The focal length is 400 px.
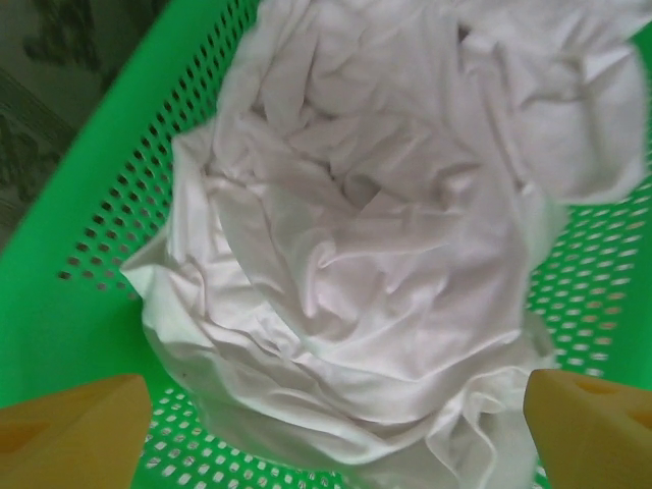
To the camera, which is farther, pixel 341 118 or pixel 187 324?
pixel 341 118

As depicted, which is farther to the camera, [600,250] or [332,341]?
[600,250]

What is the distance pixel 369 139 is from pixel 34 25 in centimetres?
17.8

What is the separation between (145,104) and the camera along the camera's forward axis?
0.184 m

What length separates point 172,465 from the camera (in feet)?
0.535

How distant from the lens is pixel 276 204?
0.214 metres

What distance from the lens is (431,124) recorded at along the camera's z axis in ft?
0.818

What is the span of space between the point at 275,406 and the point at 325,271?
7.0 cm

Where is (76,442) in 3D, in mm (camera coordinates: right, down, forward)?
(-45, 35, 70)

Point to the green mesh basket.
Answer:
(92, 204)

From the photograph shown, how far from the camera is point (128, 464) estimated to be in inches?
3.42

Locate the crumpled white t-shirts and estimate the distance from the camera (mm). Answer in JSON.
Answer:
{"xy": [357, 255], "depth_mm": 182}

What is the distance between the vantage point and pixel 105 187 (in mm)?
180

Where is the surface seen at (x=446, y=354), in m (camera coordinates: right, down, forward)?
(0.054, 0.050, 0.182)

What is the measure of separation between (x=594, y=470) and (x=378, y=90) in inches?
9.42

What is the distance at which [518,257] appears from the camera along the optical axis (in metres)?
0.205

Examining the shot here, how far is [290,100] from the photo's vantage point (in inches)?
9.85

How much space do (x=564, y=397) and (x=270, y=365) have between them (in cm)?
15.6

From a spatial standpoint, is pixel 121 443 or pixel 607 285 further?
pixel 607 285
